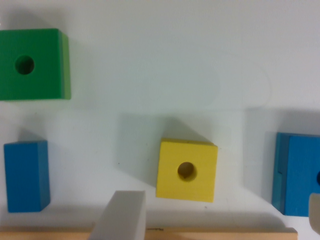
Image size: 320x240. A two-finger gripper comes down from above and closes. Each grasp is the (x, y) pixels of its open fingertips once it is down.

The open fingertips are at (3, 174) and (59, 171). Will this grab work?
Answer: Yes

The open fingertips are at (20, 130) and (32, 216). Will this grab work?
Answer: Yes

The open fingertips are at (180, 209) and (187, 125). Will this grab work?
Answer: Yes

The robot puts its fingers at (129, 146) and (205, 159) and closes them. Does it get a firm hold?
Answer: No

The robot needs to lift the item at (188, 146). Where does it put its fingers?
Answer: [[146, 163], [223, 170]]

